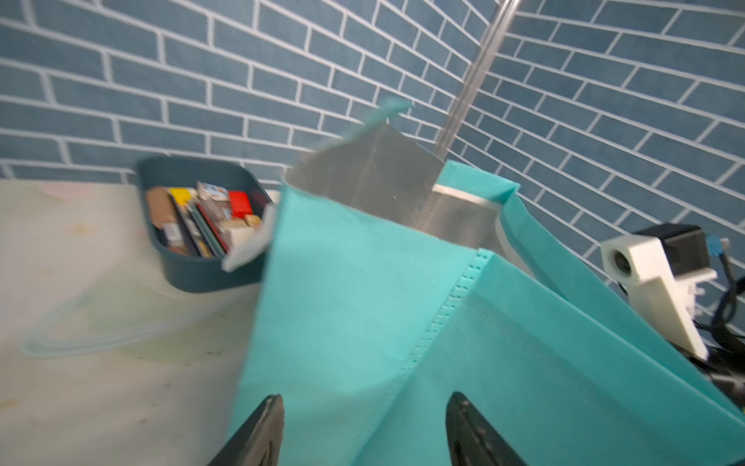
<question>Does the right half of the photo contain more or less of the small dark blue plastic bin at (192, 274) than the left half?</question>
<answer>less</answer>
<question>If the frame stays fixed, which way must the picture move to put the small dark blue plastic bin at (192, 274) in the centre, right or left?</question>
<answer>right</answer>
